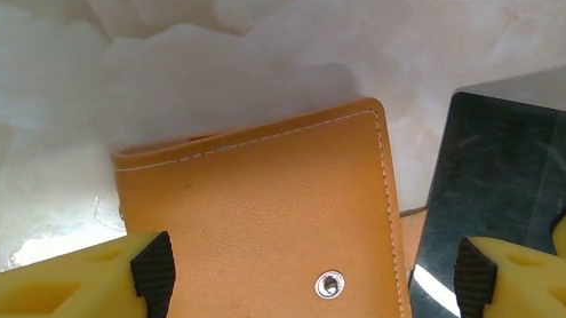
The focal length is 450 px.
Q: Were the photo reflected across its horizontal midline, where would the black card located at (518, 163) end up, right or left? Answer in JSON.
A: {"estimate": "right"}
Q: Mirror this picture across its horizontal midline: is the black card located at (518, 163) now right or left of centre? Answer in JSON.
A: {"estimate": "right"}
